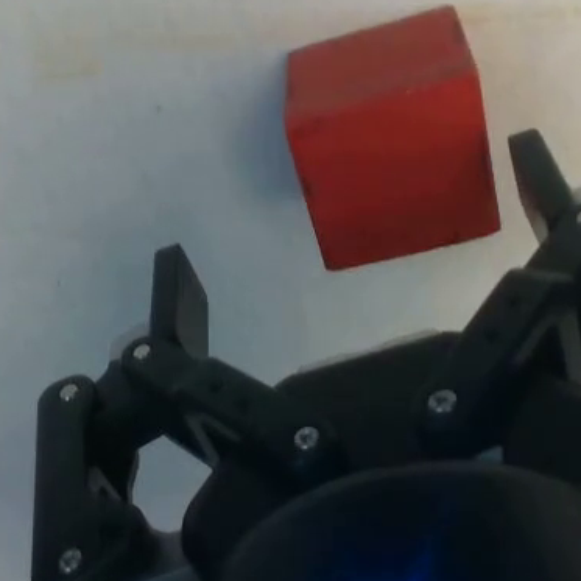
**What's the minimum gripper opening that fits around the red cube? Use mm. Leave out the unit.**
48

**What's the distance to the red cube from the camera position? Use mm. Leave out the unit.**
235

